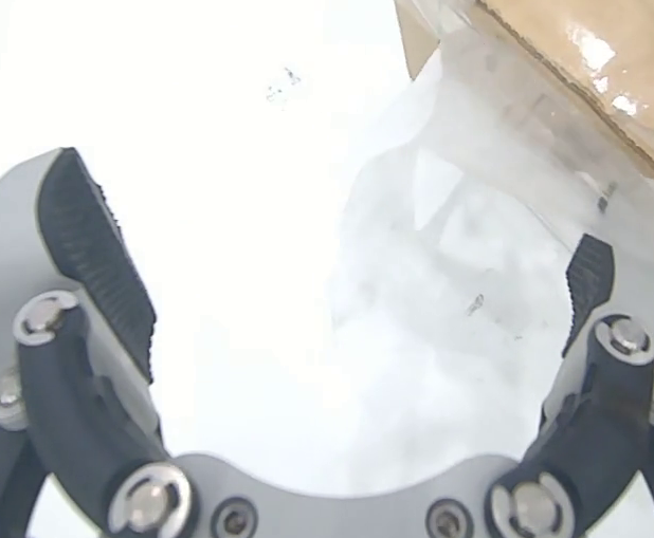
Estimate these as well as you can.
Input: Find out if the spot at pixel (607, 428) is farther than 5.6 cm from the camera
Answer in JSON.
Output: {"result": true}
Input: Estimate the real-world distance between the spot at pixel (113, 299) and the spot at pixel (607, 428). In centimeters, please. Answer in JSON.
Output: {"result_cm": 8.9}
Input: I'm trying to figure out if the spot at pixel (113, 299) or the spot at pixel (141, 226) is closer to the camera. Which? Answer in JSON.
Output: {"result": "spot at pixel (113, 299)"}
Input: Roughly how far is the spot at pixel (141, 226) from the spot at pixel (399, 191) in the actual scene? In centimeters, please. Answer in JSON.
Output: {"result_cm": 15.9}
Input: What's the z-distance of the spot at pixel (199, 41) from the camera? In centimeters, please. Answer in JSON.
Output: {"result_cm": 29.8}
